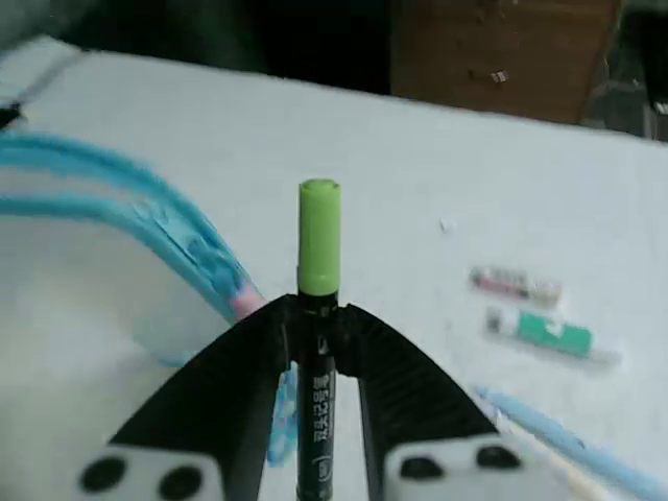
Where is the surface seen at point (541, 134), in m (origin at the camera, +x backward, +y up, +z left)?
(-0.480, 0.119, -0.200)

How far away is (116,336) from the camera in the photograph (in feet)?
1.235

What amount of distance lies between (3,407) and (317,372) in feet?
1.104

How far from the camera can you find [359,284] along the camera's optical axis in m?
0.386

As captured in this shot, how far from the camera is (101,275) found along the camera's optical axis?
415mm

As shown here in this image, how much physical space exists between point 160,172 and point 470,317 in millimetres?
341

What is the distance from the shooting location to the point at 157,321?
38.2 centimetres

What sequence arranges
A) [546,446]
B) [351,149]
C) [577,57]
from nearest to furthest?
[546,446] → [351,149] → [577,57]

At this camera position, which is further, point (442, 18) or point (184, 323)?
point (442, 18)

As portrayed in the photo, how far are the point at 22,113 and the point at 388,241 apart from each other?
495 millimetres

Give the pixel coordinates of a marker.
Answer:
(318,245)

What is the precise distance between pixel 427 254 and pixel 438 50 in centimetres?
115.0

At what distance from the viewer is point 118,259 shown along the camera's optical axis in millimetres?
424

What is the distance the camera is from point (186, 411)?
9.0 cm

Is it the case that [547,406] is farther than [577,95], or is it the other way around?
[577,95]

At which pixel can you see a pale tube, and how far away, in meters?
(515, 282), 0.370 meters

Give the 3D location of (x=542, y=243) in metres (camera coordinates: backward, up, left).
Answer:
(-0.396, 0.006, -0.166)

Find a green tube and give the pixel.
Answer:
[543, 332]

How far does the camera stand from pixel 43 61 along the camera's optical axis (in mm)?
655

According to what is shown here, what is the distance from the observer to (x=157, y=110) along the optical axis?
1.834 feet
